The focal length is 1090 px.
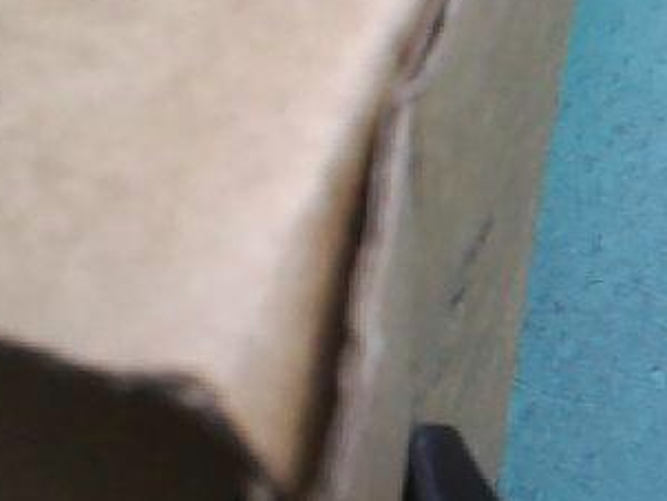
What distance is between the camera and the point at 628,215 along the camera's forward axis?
281 millimetres

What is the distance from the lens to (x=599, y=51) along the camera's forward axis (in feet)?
1.02

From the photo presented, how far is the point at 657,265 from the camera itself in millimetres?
272

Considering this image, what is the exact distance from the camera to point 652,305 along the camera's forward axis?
10.50 inches

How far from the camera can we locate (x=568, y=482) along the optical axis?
24.5cm

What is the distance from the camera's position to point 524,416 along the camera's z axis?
25.4cm

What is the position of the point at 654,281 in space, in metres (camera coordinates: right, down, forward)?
(0.080, 0.008, 0.270)

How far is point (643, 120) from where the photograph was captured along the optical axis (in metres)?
0.30

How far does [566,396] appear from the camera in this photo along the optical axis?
256 millimetres

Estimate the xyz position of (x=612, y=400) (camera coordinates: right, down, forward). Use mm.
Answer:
(65, 35, 254)

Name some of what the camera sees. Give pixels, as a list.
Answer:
- box (47,5)
